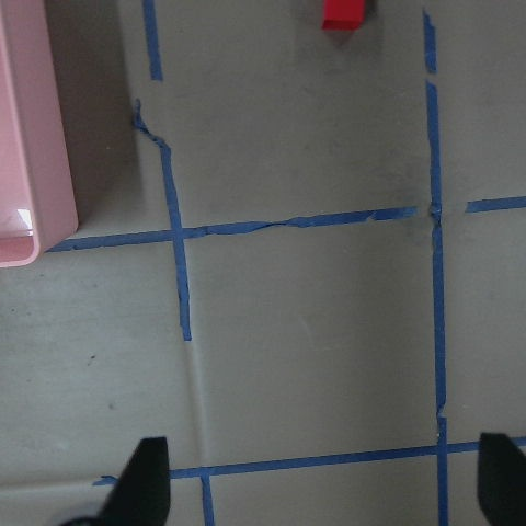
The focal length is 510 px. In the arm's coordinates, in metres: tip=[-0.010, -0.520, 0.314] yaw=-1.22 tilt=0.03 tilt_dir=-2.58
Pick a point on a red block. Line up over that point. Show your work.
Red block: at (340, 19)
Where the gripper would land: (295, 284)
Gap right in the picture ≈ 0.039 m
Gap up in the picture ≈ 0.223 m
Picture right, in the arm's axes = (cos(yaw), sin(yaw)) = (cos(-1.22), sin(-1.22)) = (0.344, -0.939)
Picture up, in the arm's axes = (-sin(yaw), cos(yaw)) = (0.939, 0.344)
Move = gap right × picture right + gap up × picture up = 0.039 × (0.344, -0.939) + 0.223 × (0.939, 0.344) = (0.223, 0.040) m
Goal = tip + move = (-0.010, -0.520) + (0.223, 0.040) = (0.213, -0.480) m
Distance to move = √(0.223² + 0.040²) = 0.227 m
Already lined up (within 0.02 m)? 0.227 ≥ 0.02, so no
